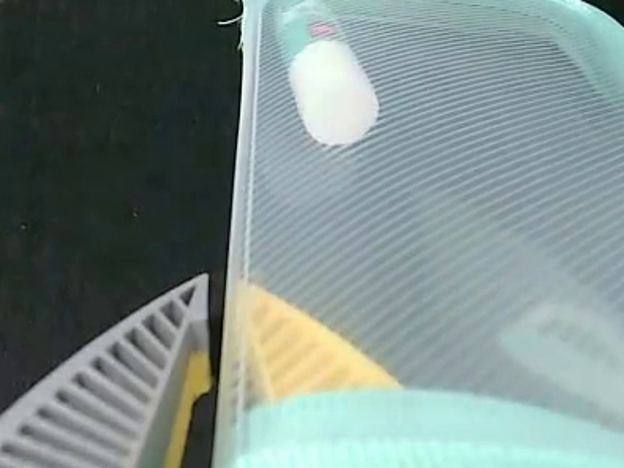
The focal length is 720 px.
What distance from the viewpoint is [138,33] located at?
0.768ft

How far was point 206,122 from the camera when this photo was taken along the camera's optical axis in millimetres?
240

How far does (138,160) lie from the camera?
0.237 metres

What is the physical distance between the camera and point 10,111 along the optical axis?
0.752 ft

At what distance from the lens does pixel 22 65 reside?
229 millimetres

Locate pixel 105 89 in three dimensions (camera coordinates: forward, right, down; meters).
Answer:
(0.234, -0.069, -0.048)

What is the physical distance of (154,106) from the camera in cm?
23.7

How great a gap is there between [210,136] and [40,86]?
0.059m

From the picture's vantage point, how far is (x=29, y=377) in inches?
9.31

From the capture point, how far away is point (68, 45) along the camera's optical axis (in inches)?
9.08

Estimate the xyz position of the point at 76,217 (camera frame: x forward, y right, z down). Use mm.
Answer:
(235, -79, -5)

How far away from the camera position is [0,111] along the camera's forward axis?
22.9cm

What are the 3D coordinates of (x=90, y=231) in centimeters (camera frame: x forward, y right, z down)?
(23.6, -7.4, -0.1)

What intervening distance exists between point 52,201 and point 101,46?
0.054 metres
